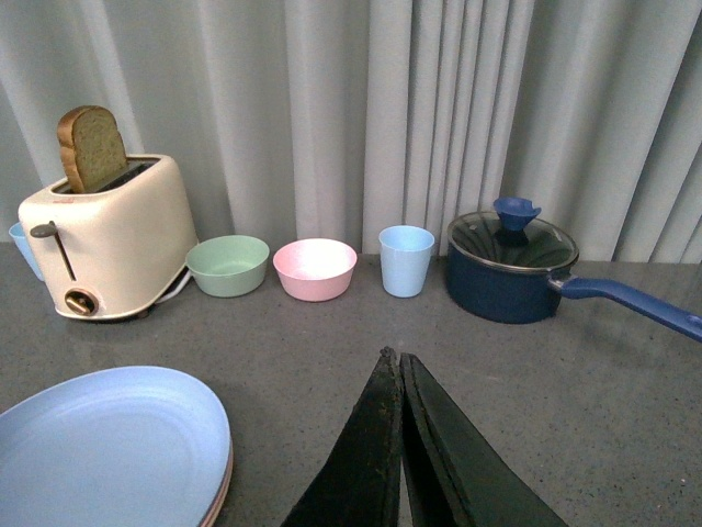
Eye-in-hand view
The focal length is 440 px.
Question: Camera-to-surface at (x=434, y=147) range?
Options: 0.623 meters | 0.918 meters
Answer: 0.623 meters

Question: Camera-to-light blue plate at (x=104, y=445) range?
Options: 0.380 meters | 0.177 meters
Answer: 0.380 meters

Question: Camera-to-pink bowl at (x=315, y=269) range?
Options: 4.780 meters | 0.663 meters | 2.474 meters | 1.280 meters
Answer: 0.663 meters

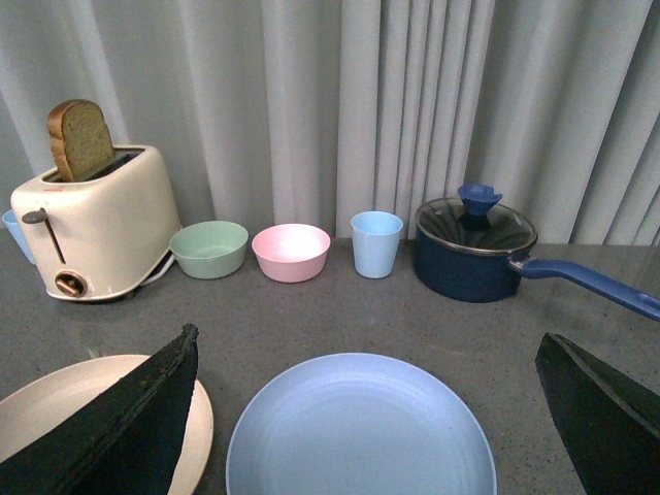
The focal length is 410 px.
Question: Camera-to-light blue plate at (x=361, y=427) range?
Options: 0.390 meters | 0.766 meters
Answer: 0.390 meters

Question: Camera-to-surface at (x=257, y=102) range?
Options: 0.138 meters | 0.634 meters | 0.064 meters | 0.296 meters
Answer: 0.634 meters

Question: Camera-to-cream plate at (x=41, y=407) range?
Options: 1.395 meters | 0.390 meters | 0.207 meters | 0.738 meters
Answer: 0.390 meters

